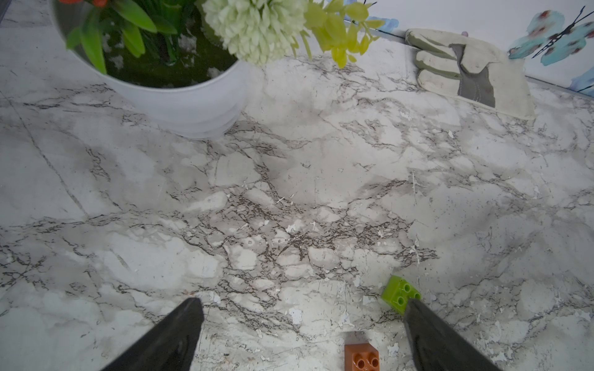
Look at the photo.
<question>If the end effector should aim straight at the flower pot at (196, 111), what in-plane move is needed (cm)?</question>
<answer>left 8.1 cm / up 6.5 cm</answer>
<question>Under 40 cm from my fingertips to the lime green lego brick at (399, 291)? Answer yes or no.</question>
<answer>yes</answer>
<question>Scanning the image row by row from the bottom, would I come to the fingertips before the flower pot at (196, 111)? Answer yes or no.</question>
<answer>yes</answer>
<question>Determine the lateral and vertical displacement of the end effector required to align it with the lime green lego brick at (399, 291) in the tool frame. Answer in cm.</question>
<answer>right 11.6 cm / down 12.1 cm</answer>
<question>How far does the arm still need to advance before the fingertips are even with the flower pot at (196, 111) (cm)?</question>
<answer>11.0 cm</answer>
